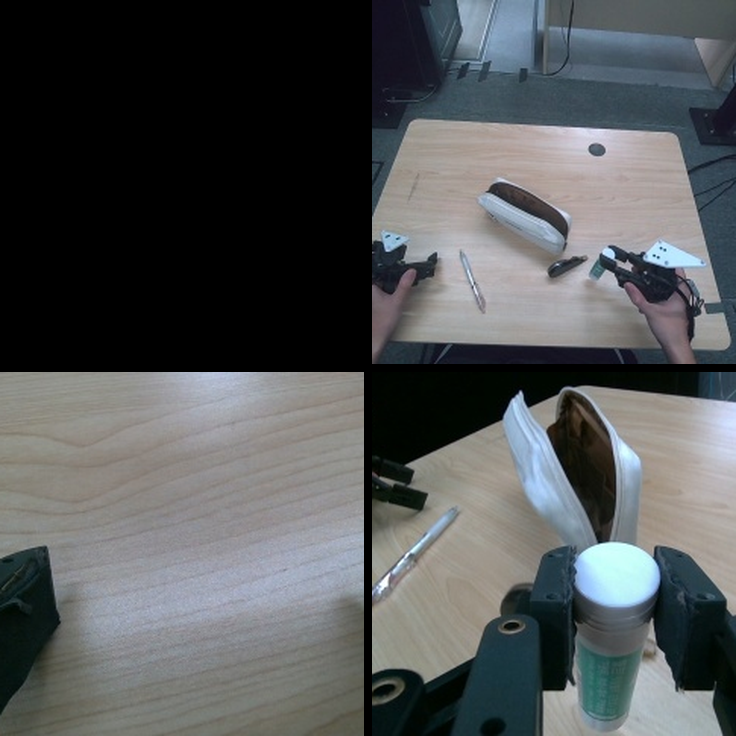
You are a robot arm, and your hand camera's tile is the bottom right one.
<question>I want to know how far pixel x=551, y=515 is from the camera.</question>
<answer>Roughly 202 mm.</answer>
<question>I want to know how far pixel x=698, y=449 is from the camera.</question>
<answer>Roughly 384 mm.</answer>
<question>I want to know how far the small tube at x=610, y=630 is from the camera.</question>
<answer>Roughly 90 mm.</answer>
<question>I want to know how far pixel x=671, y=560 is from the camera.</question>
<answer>Roughly 91 mm.</answer>
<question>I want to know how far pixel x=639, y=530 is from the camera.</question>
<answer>Roughly 299 mm.</answer>
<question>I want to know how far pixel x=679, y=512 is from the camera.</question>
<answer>Roughly 304 mm.</answer>
